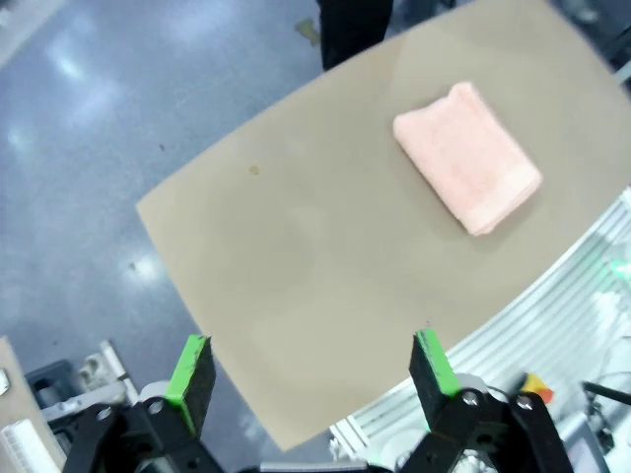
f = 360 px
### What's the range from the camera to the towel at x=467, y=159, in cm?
59 cm

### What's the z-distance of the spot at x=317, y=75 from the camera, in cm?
167 cm

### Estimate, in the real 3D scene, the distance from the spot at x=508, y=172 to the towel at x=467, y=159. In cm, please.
8 cm

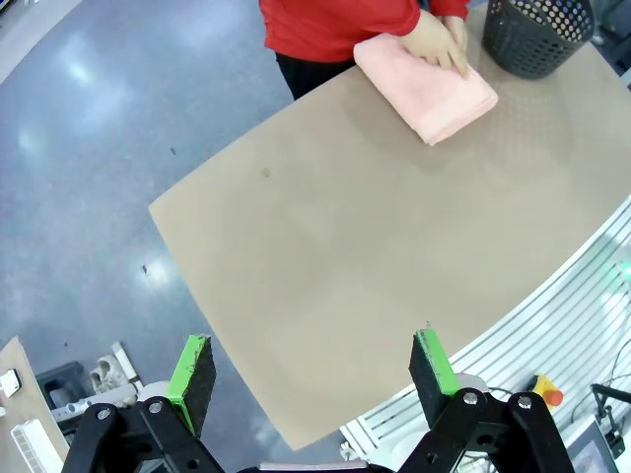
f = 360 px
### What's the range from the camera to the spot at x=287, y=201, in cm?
69 cm

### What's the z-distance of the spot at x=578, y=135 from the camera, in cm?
64 cm

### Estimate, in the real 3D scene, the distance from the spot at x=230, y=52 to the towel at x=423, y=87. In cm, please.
155 cm

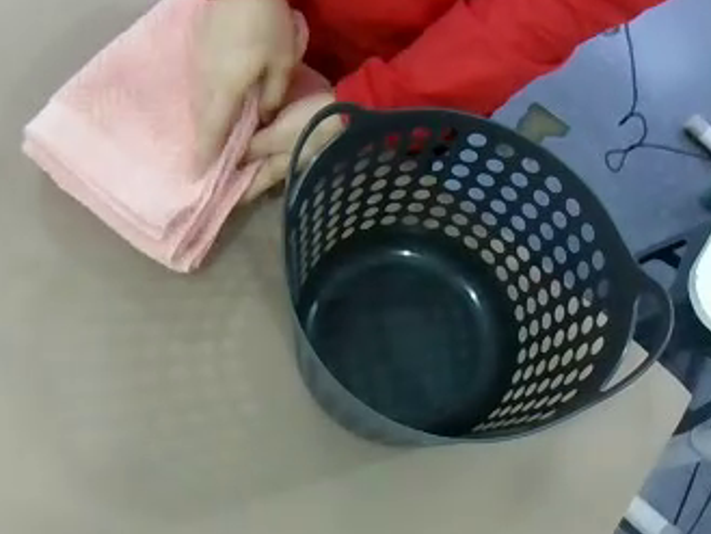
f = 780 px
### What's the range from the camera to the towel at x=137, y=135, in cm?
67 cm

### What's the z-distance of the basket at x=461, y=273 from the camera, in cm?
73 cm

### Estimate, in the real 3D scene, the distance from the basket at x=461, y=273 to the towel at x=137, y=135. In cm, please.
32 cm

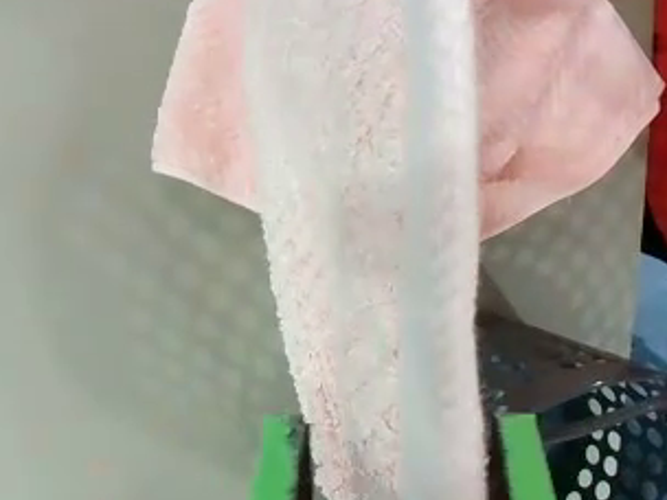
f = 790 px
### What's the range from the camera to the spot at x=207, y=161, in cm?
47 cm

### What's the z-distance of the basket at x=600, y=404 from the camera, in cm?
36 cm

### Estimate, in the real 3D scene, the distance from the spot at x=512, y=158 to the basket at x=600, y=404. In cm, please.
22 cm

